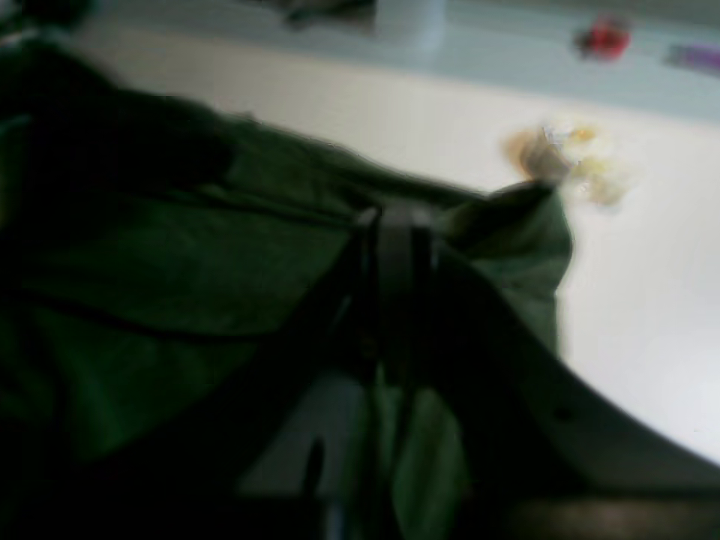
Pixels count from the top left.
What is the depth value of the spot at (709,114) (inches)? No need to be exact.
Looks like 15 in.
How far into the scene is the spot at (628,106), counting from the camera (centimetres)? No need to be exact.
About 39 cm from the camera.
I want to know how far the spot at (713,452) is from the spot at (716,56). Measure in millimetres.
The distance is about 505 mm.
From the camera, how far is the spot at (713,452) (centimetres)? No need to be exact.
Estimated at 20 cm.
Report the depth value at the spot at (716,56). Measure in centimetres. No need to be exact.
45 cm.
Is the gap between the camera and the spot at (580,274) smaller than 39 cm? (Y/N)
Y
